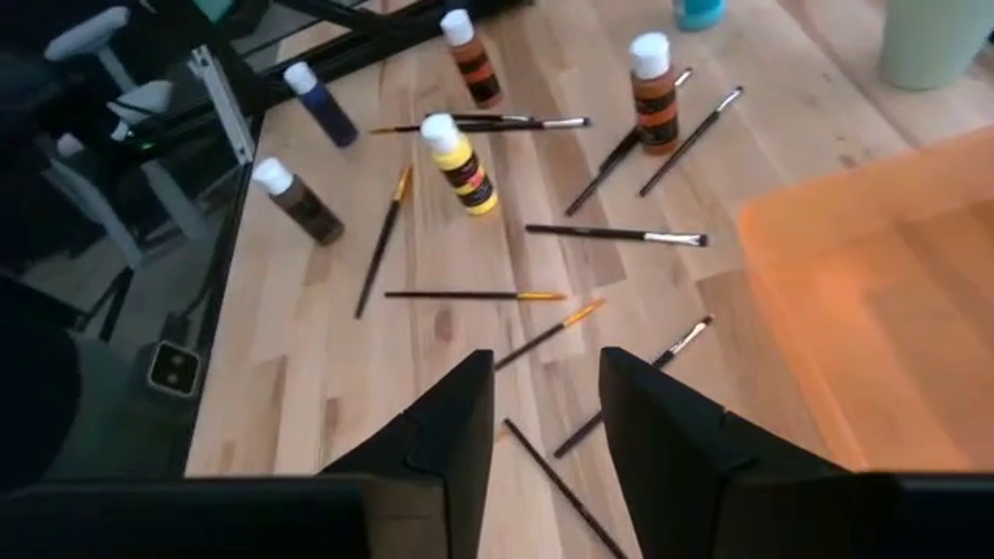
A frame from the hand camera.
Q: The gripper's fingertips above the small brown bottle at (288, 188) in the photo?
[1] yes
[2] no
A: 2
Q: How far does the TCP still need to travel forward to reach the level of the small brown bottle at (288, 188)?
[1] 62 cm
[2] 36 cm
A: 2
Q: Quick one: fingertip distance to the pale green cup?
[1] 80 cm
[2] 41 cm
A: 2
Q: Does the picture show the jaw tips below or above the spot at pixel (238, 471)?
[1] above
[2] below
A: 1
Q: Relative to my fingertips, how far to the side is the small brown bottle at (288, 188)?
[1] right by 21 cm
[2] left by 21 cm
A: 2
